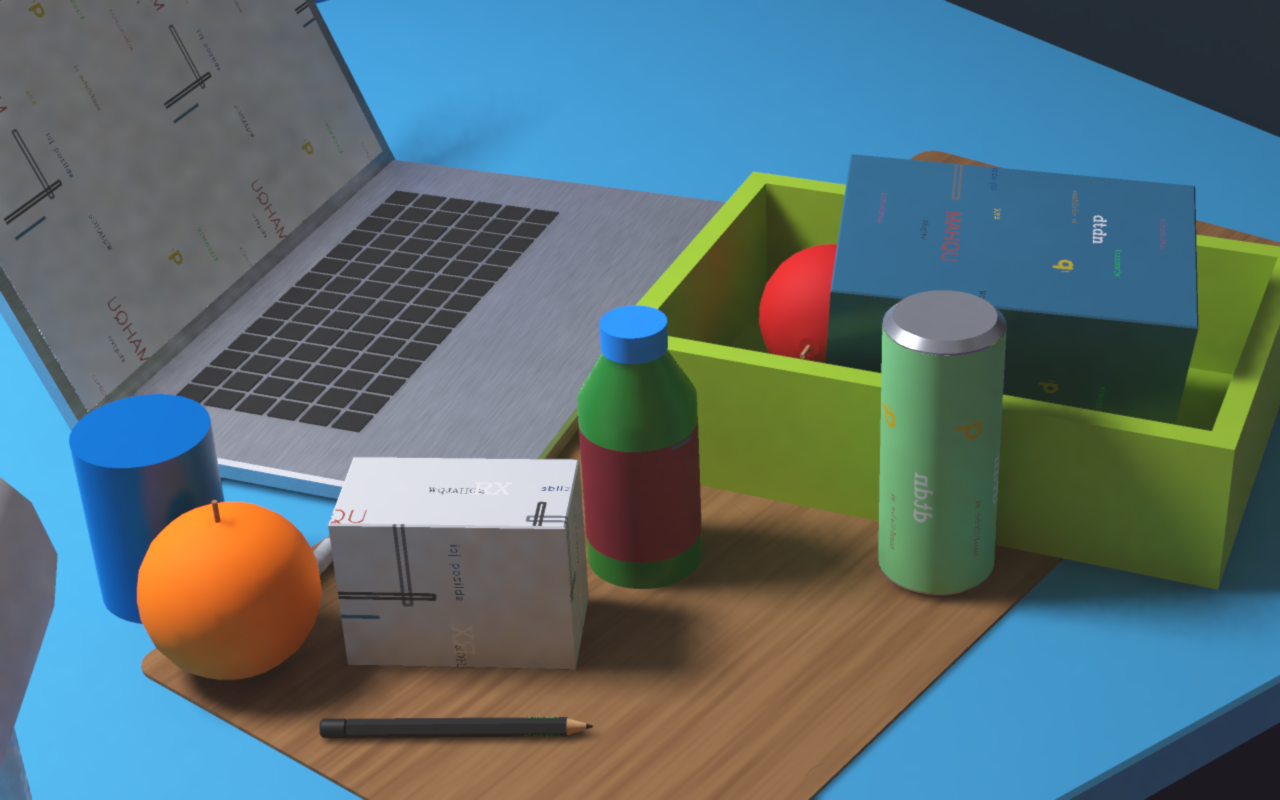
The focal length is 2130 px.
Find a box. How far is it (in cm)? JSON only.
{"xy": [461, 562], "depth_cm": 90.9}
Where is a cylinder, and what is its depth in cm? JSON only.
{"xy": [140, 482], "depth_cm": 94.0}
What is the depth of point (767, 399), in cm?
101.3
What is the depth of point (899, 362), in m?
0.91
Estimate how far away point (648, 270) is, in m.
1.23
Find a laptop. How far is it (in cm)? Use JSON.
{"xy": [291, 247], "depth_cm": 126.9}
